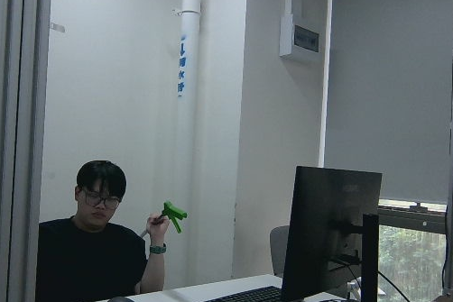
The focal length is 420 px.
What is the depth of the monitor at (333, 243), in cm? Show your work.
Actual span ≈ 32.6 cm
Opposite edges: (329, 291), (340, 170)
Span in pixels = √((340 − 329)² + (291 − 170)²) = 121 px
Depth = focal length × actual span / span in pixels = 420 × 32.6 / 121 = 113.2 cm
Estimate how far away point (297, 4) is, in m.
2.730
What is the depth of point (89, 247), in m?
1.591
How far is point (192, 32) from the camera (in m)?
2.726
